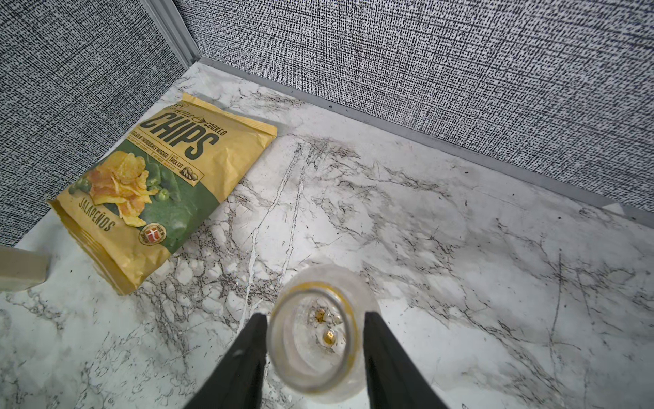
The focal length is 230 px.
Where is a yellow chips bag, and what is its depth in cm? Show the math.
Pixel: (133, 209)
Edge pixels: (127, 136), (205, 219)
Apparent size = sqrt((205 - 127)^2 + (219 - 136)^2) = 114 px
Physical size ≈ 15.3 cm
Distance from the camera = focal length * physical size / apparent size = 230 * 15.3 / 114 = 30.9 cm
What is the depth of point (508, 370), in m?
0.243
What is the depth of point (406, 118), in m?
0.395
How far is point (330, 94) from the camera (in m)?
0.441
